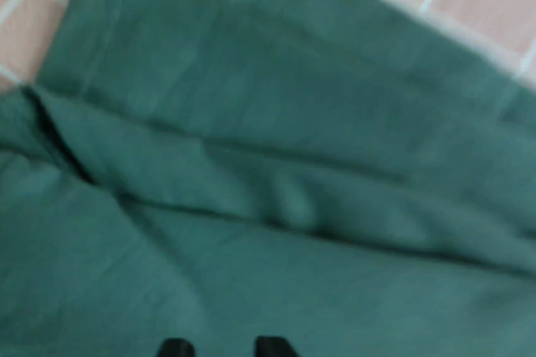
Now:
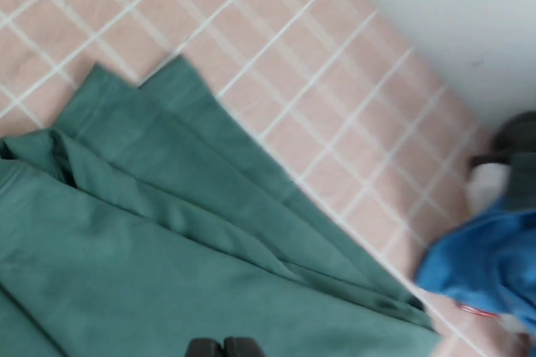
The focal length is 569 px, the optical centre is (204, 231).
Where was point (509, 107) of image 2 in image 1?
out of view
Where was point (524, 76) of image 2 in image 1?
out of view
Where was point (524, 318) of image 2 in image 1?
out of view
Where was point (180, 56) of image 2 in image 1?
out of view
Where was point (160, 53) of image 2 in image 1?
out of view
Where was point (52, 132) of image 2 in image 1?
[27, 91]
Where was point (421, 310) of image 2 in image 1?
out of view
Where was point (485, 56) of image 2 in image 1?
out of view
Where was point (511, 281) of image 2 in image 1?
out of view
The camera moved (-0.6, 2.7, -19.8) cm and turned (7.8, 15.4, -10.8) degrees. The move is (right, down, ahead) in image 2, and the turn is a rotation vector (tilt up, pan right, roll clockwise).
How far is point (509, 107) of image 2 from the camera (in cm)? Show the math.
In image 1: out of view, so can't triangulate
Depth ≈ 53.3 cm
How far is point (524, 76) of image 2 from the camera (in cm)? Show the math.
In image 1: out of view, so can't triangulate
Depth ≈ 50.2 cm
